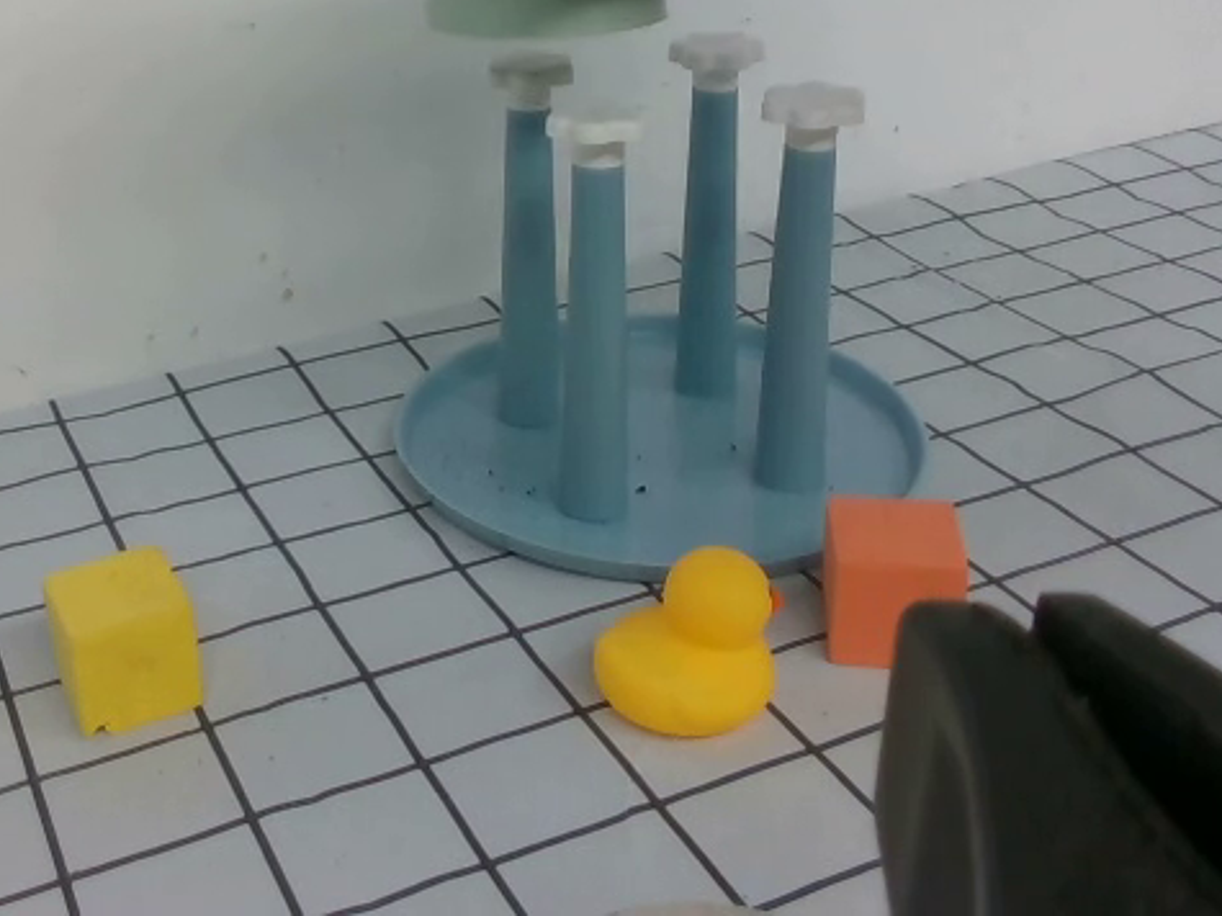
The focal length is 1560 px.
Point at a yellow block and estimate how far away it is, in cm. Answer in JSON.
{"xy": [119, 608], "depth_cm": 42.5}
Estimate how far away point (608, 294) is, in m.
0.49
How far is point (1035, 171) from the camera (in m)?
0.83
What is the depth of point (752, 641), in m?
0.42
